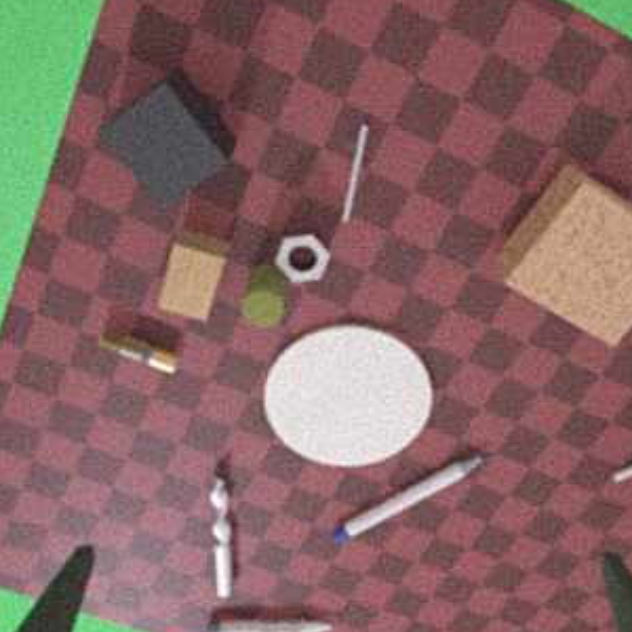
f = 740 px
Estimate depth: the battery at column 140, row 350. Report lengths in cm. approximately 43.4 cm
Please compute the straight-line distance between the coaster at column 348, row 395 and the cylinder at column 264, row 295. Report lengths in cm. approximately 9.9 cm
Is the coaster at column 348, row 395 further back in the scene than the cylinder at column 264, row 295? yes
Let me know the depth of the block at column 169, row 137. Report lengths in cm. approximately 34.2 cm
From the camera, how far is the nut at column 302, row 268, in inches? approximately 16.0 in
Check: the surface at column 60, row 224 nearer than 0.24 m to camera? no
